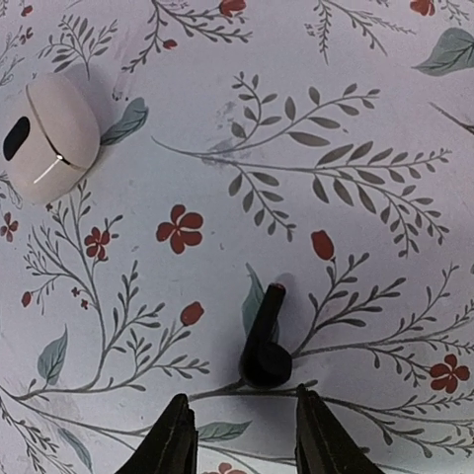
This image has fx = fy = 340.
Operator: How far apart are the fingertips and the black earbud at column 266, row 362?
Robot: I'd put it at 1.6 cm.
